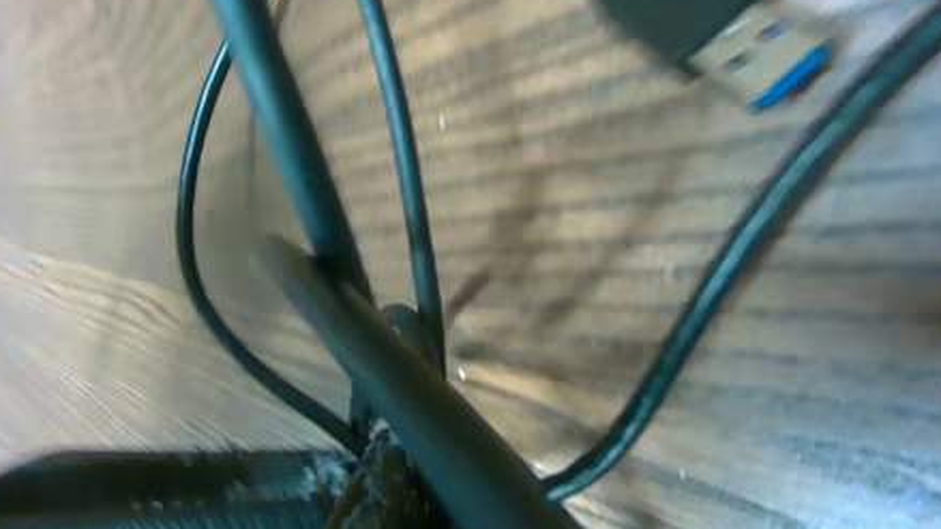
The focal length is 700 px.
The USB plug at (x=680, y=1) lies roughly 81 mm from the fingertips.
